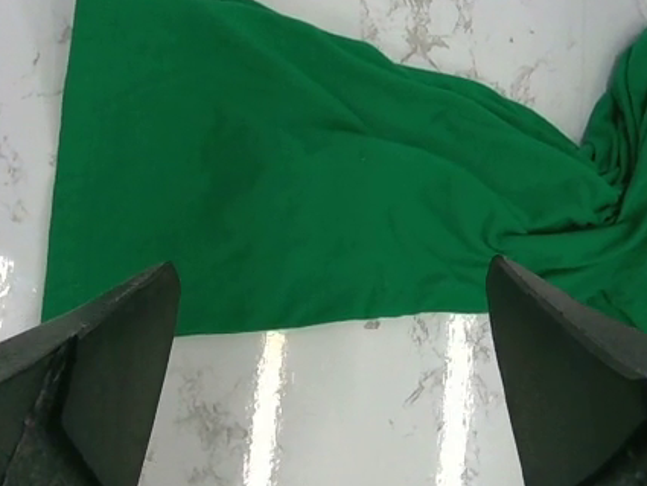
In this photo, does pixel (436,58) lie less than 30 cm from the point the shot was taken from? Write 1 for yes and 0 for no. 0
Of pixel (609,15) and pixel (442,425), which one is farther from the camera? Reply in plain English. From the camera's viewpoint, the farther of pixel (442,425) and pixel (609,15) is pixel (609,15).
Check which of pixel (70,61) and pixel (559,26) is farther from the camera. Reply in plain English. As for pixel (70,61) and pixel (559,26), the farther away is pixel (559,26).
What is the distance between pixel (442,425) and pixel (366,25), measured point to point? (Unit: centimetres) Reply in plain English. A string stretched from pixel (442,425) to pixel (366,25) would measure 26.7 cm.
